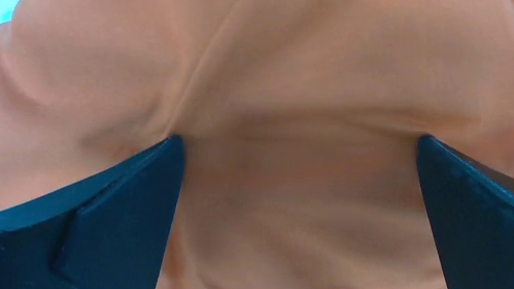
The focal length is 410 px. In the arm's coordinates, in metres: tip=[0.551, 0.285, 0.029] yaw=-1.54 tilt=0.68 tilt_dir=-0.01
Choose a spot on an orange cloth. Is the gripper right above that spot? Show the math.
Orange cloth: pixel (322, 4)
Going straight down, the gripper lands at: (299, 144)
Gap right in the image: about 0.009 m
Gap up in the image: about 0.050 m
Image right, in the arm's axes = (cos(yaw), sin(yaw)) = (cos(-1.54), sin(-1.54)) = (0.031, -1.000)
Image up, in the arm's axes = (-sin(yaw), cos(yaw)) = (1.000, 0.031)
Move = gap right * image right + gap up * image up = 0.009 * (0.031, -1.000) + 0.050 * (1.000, 0.031) = (0.050, -0.007) m
New position = tip + move = (0.551, 0.285) + (0.050, -0.007) = (0.601, 0.278) m
Distance to move = sqrt(0.050^2 + (-0.007)^2) = 0.050 m
Lined up (within 0.02 m)? 0.050 >= 0.02, so no
